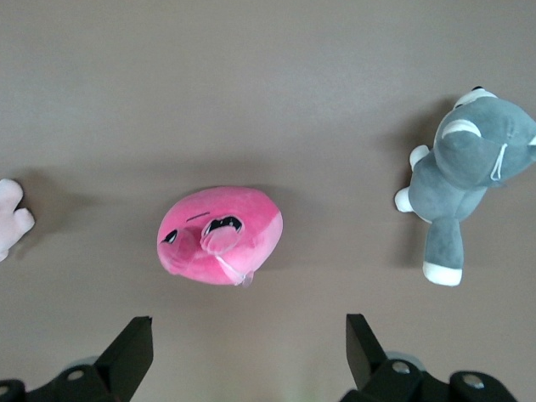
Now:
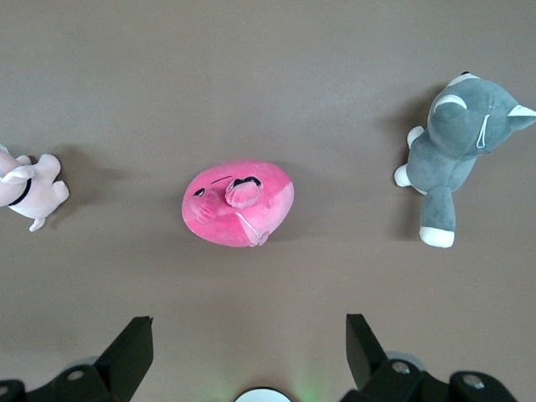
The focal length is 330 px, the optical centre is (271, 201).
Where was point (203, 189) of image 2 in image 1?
[176, 232]
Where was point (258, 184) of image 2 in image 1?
[238, 226]
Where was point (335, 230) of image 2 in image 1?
[330, 258]
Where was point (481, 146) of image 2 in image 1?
[496, 178]
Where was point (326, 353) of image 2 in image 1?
[320, 385]
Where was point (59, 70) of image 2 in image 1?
[13, 84]
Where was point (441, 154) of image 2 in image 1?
[448, 182]
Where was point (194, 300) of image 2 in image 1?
[178, 332]
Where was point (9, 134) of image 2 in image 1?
out of view
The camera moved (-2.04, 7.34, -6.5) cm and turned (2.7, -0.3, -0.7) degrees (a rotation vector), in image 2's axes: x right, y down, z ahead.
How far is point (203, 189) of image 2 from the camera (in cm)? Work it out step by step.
Same point in image 1: (176, 232)
Lens distortion: small
Corrected for the turn = (176, 232) rotated by (-2.7, 0.3, 0.7) degrees = (177, 247)
Shift in y = 247 - 189 = 58 px
Pixels from centre = 247 - 201 = 46 px
Depth = (focal length · move down - pixels from centre · move ahead) / shift = (330 · 7.34 - 46 · (-6.5)) / 58 = (2422.2 - (-299)) / 58 = 2721.2 / 58 = 46.9 cm
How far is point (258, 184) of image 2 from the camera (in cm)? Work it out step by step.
Same point in image 1: (238, 226)
Lens distortion: small
Corrected for the turn = (238, 226) rotated by (-2.7, 0.3, 0.7) degrees = (239, 241)
Shift in y = 241 - 184 = 57 px
Pixels from centre = 241 - 201 = 40 px
Depth = (focal length · move down - pixels from centre · move ahead) / shift = (330 · 7.34 - 40 · (-6.5)) / 57 = (2422.2 - (-260)) / 57 = 2682.2 / 57 = 47.1 cm
